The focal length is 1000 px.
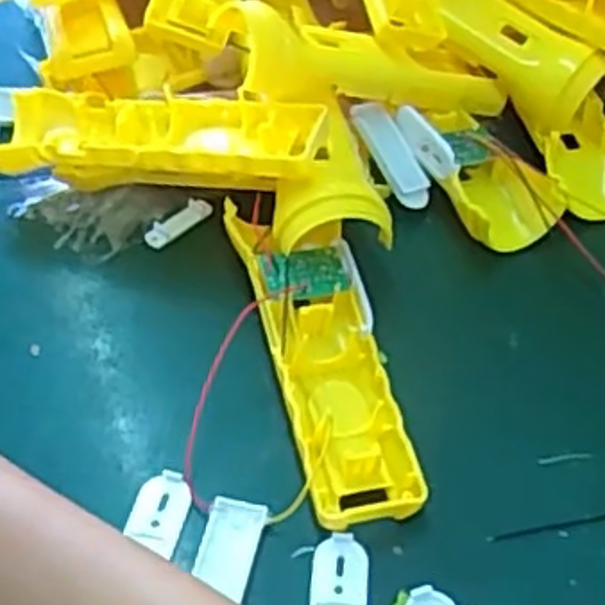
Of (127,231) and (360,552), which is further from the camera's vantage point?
(127,231)

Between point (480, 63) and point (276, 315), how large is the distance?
0.654 ft

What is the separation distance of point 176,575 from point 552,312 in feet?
0.744

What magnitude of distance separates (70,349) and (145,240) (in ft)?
0.230

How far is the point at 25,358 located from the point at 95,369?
0.102ft

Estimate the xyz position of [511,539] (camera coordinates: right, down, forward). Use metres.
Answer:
(0.079, 0.090, 0.382)

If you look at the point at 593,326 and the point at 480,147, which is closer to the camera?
the point at 593,326

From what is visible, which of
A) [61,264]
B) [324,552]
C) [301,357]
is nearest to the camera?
[324,552]

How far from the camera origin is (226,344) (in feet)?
1.413

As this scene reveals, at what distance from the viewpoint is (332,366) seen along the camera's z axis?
0.420 meters

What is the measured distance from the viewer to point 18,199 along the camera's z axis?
49.4 centimetres

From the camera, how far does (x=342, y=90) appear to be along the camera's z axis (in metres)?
0.486

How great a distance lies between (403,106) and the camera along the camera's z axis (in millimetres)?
498

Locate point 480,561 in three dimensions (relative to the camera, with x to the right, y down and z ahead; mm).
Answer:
(67, 97, 377)

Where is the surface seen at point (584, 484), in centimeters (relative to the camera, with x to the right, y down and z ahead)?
(11.2, 7.2, 39.9)

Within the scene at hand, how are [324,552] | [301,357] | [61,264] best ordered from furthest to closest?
[61,264] → [301,357] → [324,552]

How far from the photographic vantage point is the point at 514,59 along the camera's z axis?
52.0cm

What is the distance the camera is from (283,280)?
433 millimetres

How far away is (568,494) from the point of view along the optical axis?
0.396 meters

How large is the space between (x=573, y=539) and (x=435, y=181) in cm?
18.6

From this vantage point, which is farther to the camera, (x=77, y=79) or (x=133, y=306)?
(x=77, y=79)

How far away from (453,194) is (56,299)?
191 millimetres

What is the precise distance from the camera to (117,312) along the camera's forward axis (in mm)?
449
